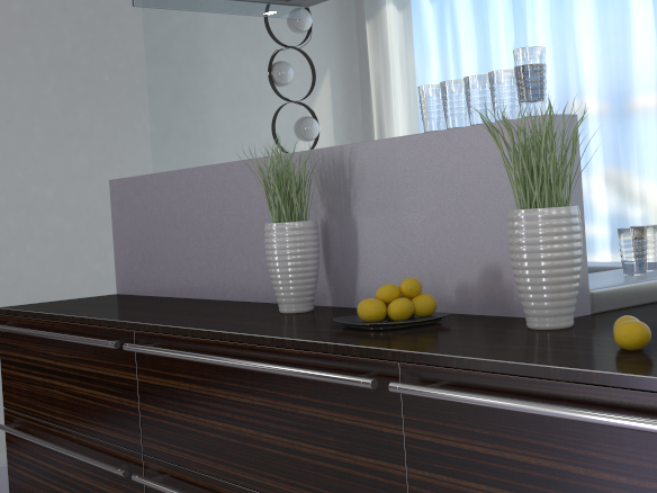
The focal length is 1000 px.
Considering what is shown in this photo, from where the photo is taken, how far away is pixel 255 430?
2298 millimetres

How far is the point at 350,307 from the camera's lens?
2738 mm

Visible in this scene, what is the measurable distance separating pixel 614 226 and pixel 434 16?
6.34 feet

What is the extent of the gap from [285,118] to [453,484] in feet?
17.5

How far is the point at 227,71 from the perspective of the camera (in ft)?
21.8

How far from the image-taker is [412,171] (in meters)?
2.51

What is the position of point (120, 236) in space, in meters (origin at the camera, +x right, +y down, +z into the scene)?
(-0.80, -0.04, 3.85)

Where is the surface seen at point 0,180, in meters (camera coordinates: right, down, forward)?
(-1.59, -0.32, 4.85)

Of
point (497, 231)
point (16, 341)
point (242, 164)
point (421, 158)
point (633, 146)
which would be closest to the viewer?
point (497, 231)

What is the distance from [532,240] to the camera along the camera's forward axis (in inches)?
78.3

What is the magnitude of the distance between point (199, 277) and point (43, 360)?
58cm

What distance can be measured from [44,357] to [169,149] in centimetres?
324

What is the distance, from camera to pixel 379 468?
1953 millimetres

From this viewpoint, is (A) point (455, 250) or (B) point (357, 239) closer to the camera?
(A) point (455, 250)

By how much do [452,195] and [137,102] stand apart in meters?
3.24

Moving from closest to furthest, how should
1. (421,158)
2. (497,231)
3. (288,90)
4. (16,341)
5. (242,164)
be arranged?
(497,231) → (421,158) → (242,164) → (16,341) → (288,90)

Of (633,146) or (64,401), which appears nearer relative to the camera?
(64,401)

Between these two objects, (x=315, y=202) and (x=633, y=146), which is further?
(x=633, y=146)

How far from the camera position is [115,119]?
522 cm

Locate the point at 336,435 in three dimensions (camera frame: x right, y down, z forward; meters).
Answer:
(0.02, 0.38, 2.05)

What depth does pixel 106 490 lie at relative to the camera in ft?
9.76

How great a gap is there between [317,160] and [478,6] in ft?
12.4

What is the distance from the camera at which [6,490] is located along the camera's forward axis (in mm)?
4406
